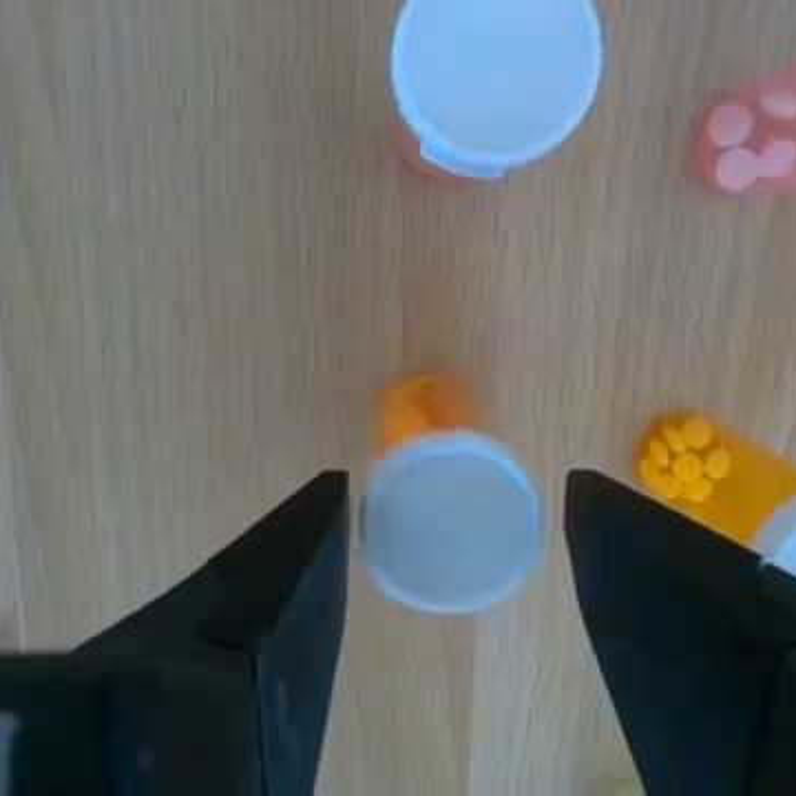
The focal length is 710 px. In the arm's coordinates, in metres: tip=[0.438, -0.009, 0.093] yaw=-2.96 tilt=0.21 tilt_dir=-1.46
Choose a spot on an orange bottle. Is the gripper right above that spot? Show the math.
Orange bottle: at (419, 407)
Going straight down, the gripper lands at: (453, 514)
Gap right in the picture ≈ -0.003 m
Gap up in the picture ≈ 0.010 m
Picture right, in the arm's axes = (cos(yaw), sin(yaw)) = (cos(-2.96), sin(-2.96)) = (-0.984, -0.181)
Picture up, in the arm's axes = (-sin(yaw), cos(yaw)) = (0.181, -0.984)
Move = gap right * picture right + gap up * picture up = -0.003 * (-0.984, -0.181) + 0.010 * (0.181, -0.984) = (0.005, -0.009) m
Goal = tip + move = (0.438, -0.009) + (0.005, -0.009) = (0.443, -0.018) m
Distance to move = sqrt(0.005^2 + (-0.009)^2) = 0.010 m
Lined up (within 0.02 m)? 0.010 < 0.02, so yes
